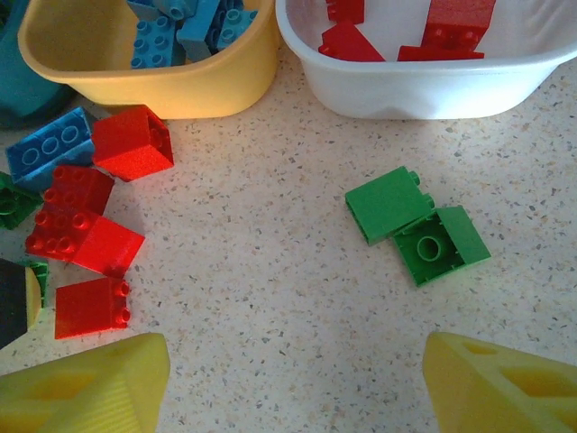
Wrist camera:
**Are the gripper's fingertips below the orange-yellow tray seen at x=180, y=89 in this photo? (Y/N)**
Y

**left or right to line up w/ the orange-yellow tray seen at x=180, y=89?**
left

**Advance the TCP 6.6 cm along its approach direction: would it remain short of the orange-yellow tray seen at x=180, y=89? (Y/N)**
Y

